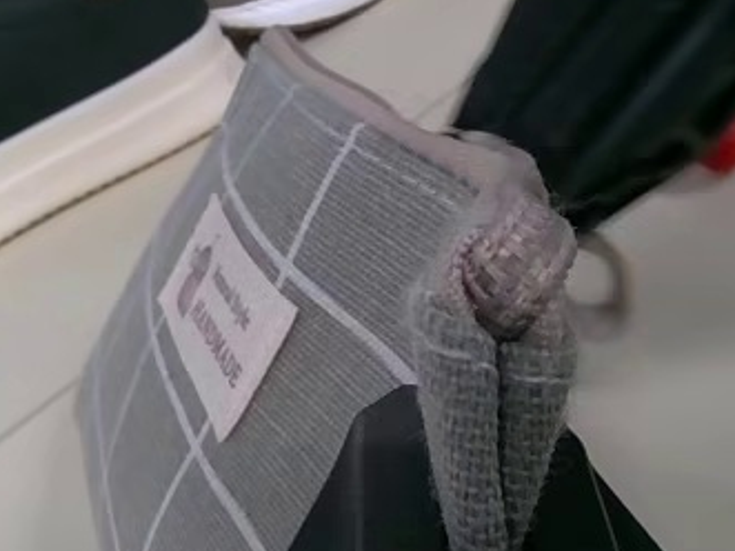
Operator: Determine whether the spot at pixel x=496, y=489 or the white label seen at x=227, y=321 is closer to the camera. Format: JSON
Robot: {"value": "spot at pixel x=496, y=489"}
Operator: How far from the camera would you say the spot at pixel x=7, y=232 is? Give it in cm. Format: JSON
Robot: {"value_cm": 38.5}
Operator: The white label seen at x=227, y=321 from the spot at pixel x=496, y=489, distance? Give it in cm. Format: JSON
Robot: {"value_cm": 9.0}
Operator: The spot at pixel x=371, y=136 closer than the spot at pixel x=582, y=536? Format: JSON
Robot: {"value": false}
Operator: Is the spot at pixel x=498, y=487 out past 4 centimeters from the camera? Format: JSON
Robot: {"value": true}
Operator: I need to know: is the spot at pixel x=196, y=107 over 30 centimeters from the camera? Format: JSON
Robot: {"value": true}
